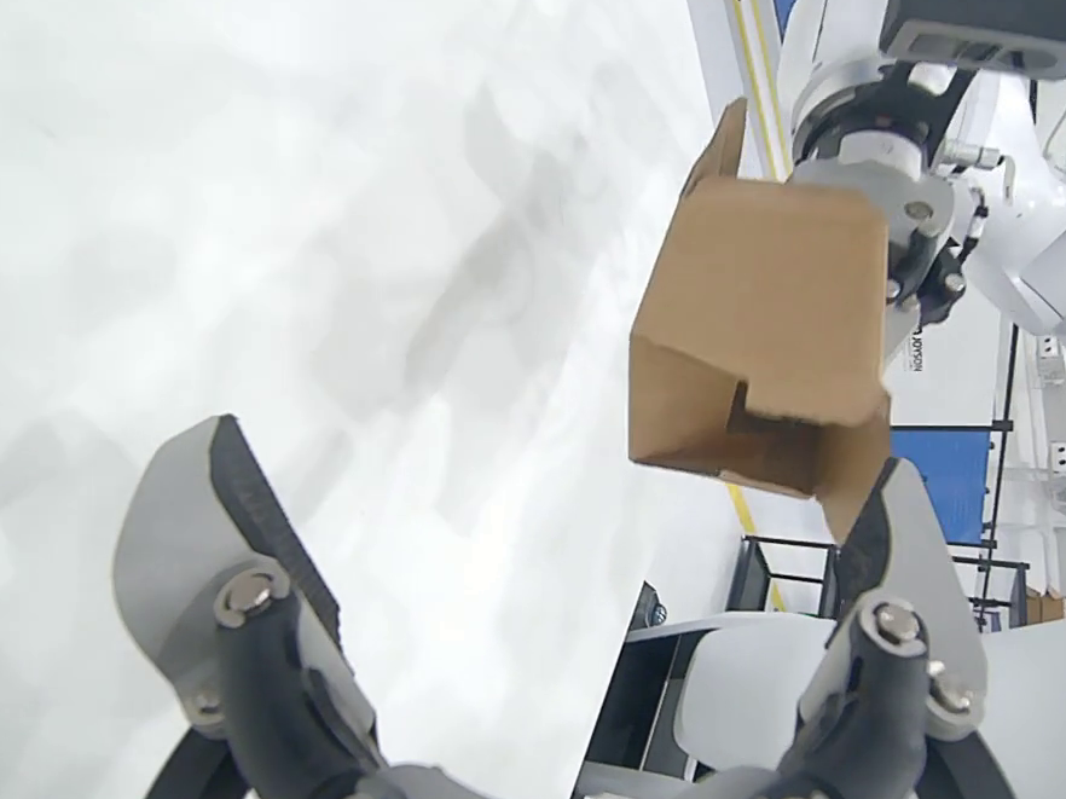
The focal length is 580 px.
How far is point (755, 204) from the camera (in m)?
0.220
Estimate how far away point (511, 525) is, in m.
0.346
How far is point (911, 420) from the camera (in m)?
3.673
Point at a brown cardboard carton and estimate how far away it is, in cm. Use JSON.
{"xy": [755, 336], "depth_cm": 18.2}
